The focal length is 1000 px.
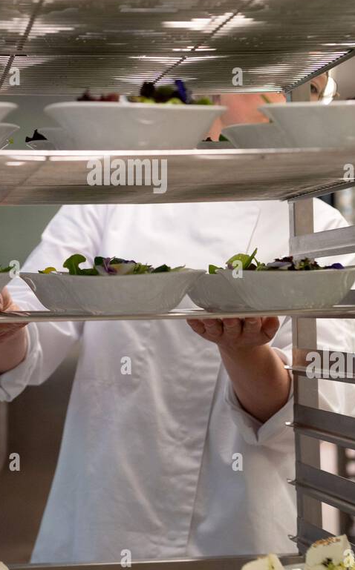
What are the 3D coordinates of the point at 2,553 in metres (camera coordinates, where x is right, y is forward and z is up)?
(-0.58, 3.37, -0.89)

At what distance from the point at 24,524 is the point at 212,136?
188cm

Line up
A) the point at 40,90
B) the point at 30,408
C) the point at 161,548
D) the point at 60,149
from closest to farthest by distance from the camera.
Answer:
1. the point at 60,149
2. the point at 40,90
3. the point at 161,548
4. the point at 30,408

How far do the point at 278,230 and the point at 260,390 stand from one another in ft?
1.30

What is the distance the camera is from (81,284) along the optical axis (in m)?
1.05

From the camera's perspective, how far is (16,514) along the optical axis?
3.34 meters

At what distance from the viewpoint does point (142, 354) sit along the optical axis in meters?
1.73

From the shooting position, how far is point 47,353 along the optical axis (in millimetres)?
1683

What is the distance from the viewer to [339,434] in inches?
53.0

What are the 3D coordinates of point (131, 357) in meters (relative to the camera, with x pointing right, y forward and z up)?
(-0.08, 1.73, -0.12)

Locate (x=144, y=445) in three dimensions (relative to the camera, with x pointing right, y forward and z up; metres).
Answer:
(-0.06, 1.71, -0.27)

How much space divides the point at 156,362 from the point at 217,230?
0.87ft

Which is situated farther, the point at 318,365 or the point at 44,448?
the point at 44,448

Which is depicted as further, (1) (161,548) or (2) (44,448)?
(2) (44,448)

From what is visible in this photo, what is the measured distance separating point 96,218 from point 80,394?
33 cm

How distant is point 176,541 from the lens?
1.67 meters

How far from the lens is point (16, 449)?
3217mm

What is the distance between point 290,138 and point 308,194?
39cm

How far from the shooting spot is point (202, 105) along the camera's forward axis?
0.99 metres

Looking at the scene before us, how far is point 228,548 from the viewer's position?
1650 millimetres

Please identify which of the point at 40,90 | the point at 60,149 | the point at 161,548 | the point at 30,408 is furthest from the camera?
the point at 30,408

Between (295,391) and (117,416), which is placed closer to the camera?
(295,391)

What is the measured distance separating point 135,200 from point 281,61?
0.86ft
